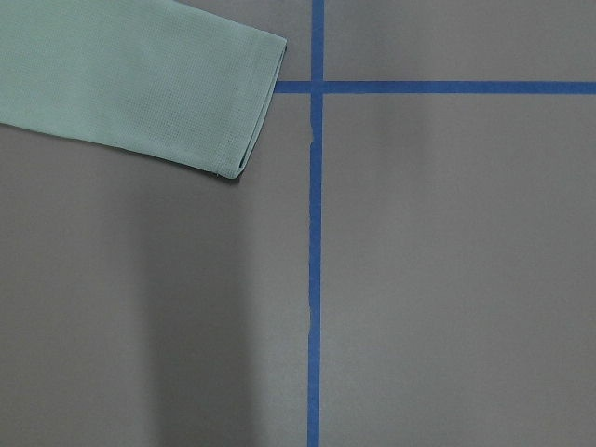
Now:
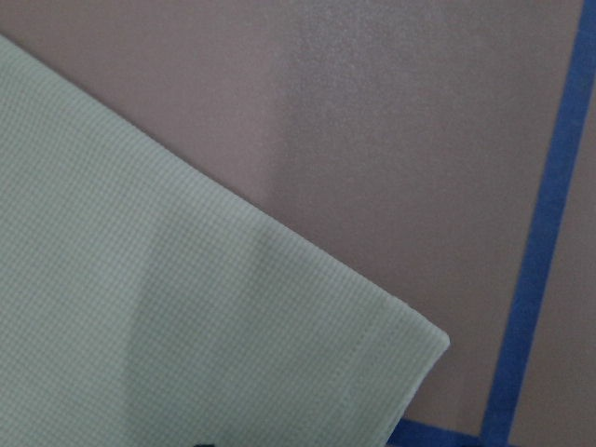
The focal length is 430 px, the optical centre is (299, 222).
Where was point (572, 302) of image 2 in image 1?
[334, 13]
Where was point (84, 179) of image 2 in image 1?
[126, 13]
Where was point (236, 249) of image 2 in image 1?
[193, 26]
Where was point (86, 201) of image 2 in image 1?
[129, 22]
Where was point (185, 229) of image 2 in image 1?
[171, 23]
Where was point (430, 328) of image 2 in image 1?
[278, 37]
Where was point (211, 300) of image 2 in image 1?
[189, 49]
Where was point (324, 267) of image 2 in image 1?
[230, 24]
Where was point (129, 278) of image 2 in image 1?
[154, 49]
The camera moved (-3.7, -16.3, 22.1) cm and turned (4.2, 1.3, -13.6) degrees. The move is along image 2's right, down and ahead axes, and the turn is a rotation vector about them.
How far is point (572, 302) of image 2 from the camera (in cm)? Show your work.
In image 1: (334, 13)
Lens distortion: small
Corrected for the turn = (334, 13) rotated by (-4.2, -1.3, 13.6) degrees = (366, 63)
Disparity in y = 63 - 302 = -239 px
Pixels from centre = 63 - 222 = -159 px
Depth = (focal length * move down - pixels from centre * move ahead) / disparity = (430 * (-16.3) - (-159) * 22.1) / (-239) = (-7009 - (-3513.9)) / (-239) = -3495.1 / (-239) = 14.6 cm
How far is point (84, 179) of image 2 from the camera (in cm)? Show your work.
In image 1: (126, 13)
Lens distortion: small
Corrected for the turn = (126, 13) rotated by (-4.2, -1.3, 13.6) degrees = (170, 15)
Disparity in y = 15 - 179 = -164 px
Pixels from centre = 15 - 222 = -207 px
Depth = (focal length * move down - pixels from centre * move ahead) / disparity = (430 * (-16.3) - (-207) * 22.1) / (-164) = (-7009 - (-4574.7)) / (-164) = -2434.3 / (-164) = 14.8 cm
